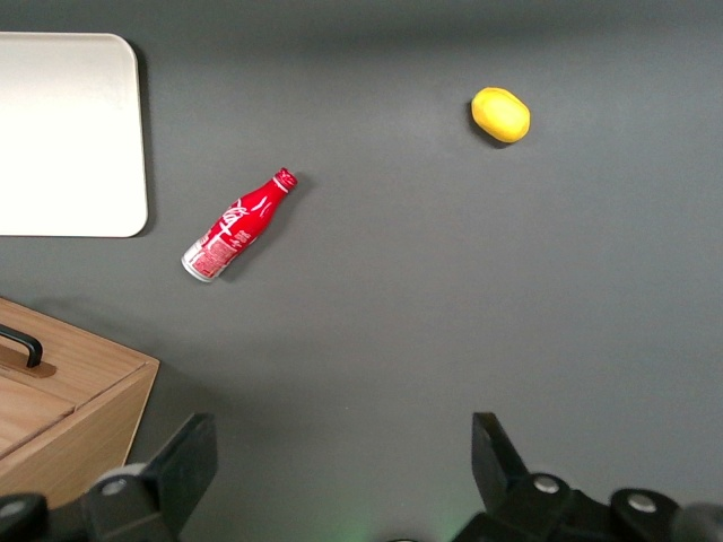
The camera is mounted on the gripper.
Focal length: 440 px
Operator: how far is the bottle located at (237, 226) from the tray located at (68, 136) in real life
Give it in metres. Leave out the unit.
Robot: 0.282
Operator: What's the distance to the bottle located at (237, 226) from the camera position (metres)? Leave out the unit.
Robot: 0.565
Operator: please estimate depth for the tray located at (68, 136)
Give it in metres. Leave out the unit.
Robot: 0.599
Operator: How far is the spot at (444, 99) from where the picture was taken (metres)? Leave out the unit.
Robot: 0.579
Operator: Has the spot at (49, 46) got more than 0.27 metres of space between it and the camera? Answer yes or no.
Robot: yes
Operator: Quick sanity check: the spot at (523, 447) more than 1 metre out from the camera? Answer yes or no.
Robot: no
Operator: From where this photo was taken, how far away is the spot at (585, 325) (metres)? Leave out the unit.
Robot: 0.620
